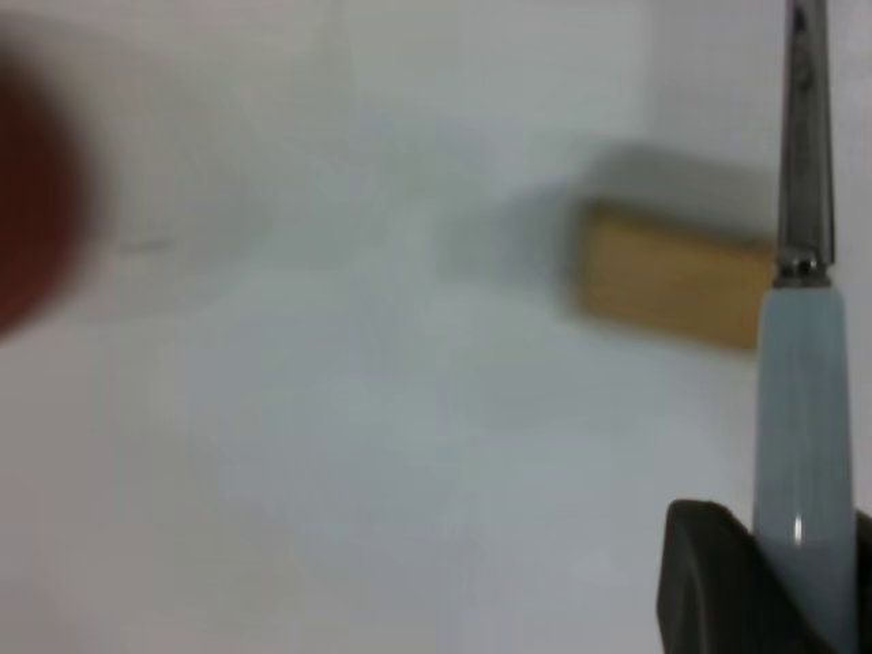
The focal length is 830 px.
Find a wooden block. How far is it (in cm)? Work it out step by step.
Position in the image: (658, 275)
Endpoints: (661, 331), (684, 229)
Size in pixels = √((684 − 661)² + (331 − 229)²) = 105 px
Actual size ≈ 3.0 cm
Distance = focal length × actual size / size in pixels = 830 × 3.0 / 105 = 23.7 cm
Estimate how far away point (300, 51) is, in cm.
24.9
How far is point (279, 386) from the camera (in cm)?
30.1
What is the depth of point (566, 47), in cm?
23.8
